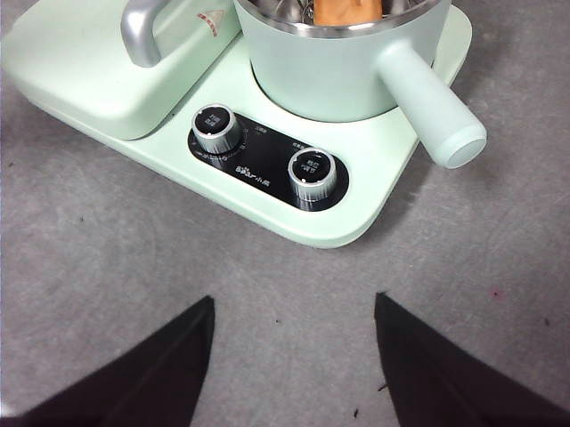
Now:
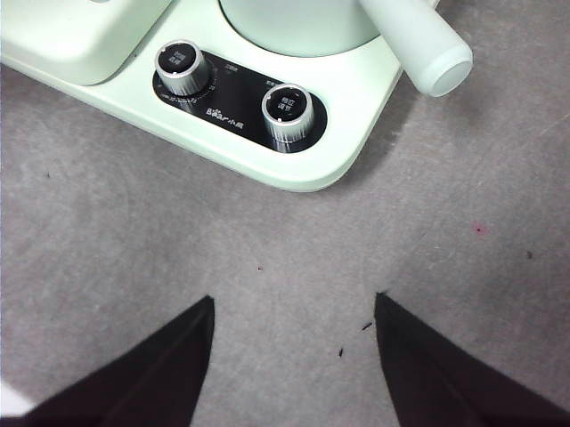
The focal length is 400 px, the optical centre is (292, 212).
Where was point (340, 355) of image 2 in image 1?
[355, 416]
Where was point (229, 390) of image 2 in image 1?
out of view
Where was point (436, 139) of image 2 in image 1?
[453, 201]
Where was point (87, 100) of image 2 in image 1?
[124, 152]
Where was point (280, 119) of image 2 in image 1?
[304, 180]
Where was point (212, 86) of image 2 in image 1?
[242, 146]
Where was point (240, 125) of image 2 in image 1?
[267, 183]
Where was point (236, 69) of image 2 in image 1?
[265, 131]
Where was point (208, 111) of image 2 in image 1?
[238, 169]
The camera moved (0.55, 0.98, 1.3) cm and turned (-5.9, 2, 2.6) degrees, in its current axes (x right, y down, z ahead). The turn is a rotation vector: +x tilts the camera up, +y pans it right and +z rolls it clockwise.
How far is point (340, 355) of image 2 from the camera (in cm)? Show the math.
Same point in image 1: (355, 416)
Lens distortion: small
Corrected for the turn = (355, 416) rotated by (5.9, -2, -2.6) degrees = (346, 363)
Parallax in y = 363 − 355 = 8 px, too small to triangulate
Depth by eye ≈ 27.3 cm
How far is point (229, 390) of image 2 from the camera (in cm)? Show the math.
Same point in image 1: out of view, so can't triangulate
Depth by eye ≈ 27.2 cm
